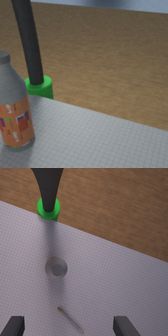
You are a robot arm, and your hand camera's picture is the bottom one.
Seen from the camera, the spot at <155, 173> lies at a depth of 152.2 centimetres.
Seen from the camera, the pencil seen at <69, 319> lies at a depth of 58.6 centimetres.
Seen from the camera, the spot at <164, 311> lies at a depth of 69.1 centimetres.
